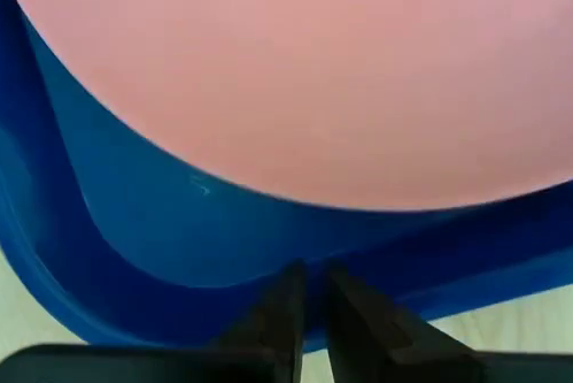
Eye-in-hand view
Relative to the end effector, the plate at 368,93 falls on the right.
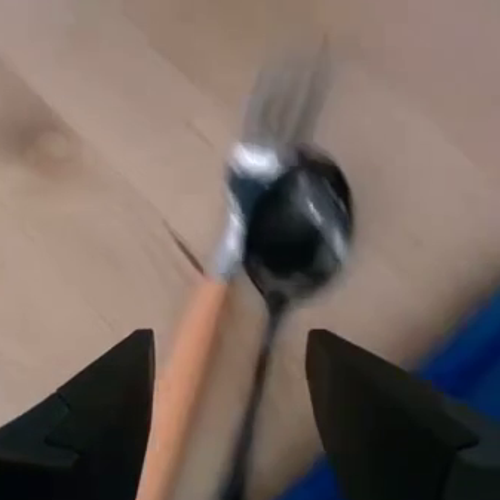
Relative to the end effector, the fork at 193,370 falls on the left.
